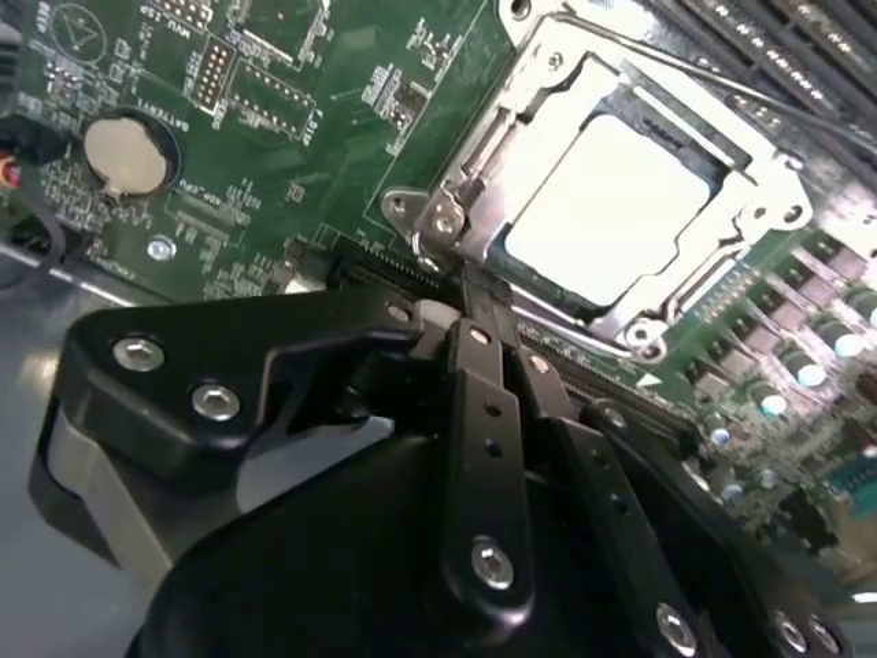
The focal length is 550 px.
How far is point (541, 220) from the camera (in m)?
0.145
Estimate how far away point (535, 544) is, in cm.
8.0
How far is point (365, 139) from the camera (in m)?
0.141
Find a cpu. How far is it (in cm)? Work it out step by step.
Position in the image: (610, 211)
Edge pixels: (562, 287), (657, 145)
Span in pixels = sqrt((657 - 562)^2 + (287 - 145)^2) = 171 px
True span ≈ 4.4 cm
Depth = focal length * true span / span in pixels = 550 * 4.4 / 171 = 14.2 cm
